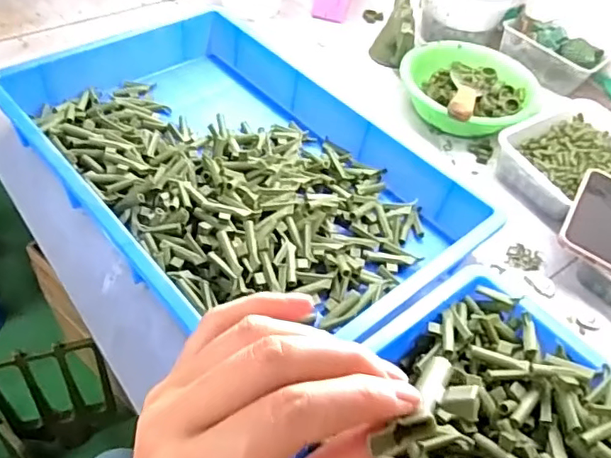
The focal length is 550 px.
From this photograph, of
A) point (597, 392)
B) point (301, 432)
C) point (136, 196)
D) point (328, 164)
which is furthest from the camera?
point (328, 164)

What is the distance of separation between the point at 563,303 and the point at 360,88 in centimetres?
47.0

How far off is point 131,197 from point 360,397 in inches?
20.05

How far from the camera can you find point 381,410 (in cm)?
18.2

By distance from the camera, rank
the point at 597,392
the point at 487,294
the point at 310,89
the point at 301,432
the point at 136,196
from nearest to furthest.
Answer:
the point at 301,432 < the point at 597,392 < the point at 487,294 < the point at 136,196 < the point at 310,89

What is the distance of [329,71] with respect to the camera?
948mm

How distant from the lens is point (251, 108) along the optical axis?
892mm

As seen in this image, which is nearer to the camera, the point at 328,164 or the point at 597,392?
the point at 597,392

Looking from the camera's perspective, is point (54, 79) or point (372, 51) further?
point (372, 51)

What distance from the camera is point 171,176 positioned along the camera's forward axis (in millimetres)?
656

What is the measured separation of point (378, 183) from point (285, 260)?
192mm

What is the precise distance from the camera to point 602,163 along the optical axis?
778 mm

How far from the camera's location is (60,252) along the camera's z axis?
0.592 meters

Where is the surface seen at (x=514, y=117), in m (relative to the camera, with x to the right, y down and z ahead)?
(0.290, -0.156, 0.798)

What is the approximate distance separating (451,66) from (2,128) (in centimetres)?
67.9

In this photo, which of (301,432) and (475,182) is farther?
(475,182)

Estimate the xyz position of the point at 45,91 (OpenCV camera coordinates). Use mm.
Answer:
(-351, -184, 723)

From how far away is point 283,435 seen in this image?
0.172 metres

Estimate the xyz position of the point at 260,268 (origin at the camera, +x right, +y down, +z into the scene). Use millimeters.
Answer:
(-49, 42, 574)

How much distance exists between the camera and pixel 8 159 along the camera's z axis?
672mm

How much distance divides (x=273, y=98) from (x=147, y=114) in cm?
19.3

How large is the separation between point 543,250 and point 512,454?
0.314 m

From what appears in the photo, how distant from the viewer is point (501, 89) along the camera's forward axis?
86.5cm
